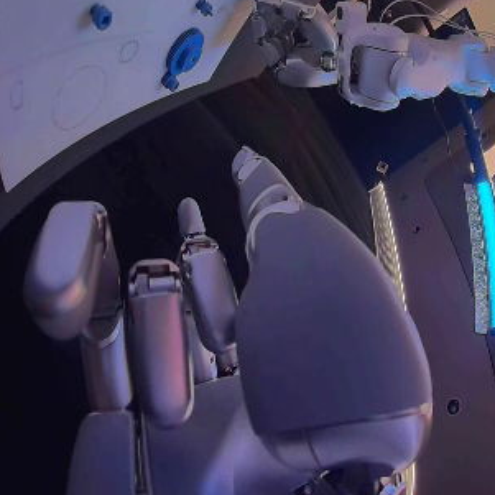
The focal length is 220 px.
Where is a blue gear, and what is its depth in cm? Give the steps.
Pixel: (186, 48)
Edges: (164, 84), (199, 32)
Size in the image = sqrt((199 - 164)**2 + (84 - 32)**2) = 63 px
Physical size ~ 7.6 cm
Distance from the camera = focal length * physical size / size in the image = 220 * 7.6 / 63 = 26.5 cm
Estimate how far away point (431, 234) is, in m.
1.68
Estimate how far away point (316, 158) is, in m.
1.70
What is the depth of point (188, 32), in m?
0.23
